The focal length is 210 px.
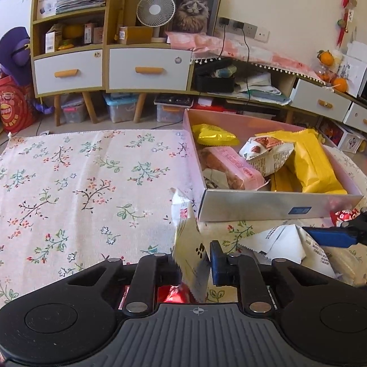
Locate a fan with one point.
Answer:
(155, 14)

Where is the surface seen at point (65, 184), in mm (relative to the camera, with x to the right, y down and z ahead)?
(-157, -1, 249)

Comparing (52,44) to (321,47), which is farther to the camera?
(321,47)

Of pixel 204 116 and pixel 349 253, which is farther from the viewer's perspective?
pixel 204 116

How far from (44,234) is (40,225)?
16mm

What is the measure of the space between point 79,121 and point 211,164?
0.989 meters

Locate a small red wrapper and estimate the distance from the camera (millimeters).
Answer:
[344, 215], 219 millimeters

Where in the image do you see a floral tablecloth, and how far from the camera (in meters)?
[71, 184], 0.250 meters

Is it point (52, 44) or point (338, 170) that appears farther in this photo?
point (52, 44)

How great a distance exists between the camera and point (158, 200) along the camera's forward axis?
0.807ft

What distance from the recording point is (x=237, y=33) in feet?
3.122

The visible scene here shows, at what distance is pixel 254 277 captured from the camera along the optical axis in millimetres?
76

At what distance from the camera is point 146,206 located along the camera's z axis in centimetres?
23.8

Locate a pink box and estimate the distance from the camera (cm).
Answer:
[280, 208], 22.0 cm

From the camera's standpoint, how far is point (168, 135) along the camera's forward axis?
358 mm

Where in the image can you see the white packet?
(283,245)

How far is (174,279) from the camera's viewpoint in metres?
0.095

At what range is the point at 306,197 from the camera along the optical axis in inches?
8.35

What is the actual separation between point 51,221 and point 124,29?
0.873m

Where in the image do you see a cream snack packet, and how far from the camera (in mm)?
(188, 239), 131 mm

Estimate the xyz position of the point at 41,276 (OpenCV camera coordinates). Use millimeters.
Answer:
(-140, 86, 156)

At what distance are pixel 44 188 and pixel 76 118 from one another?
91.0 centimetres

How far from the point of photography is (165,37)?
866 millimetres
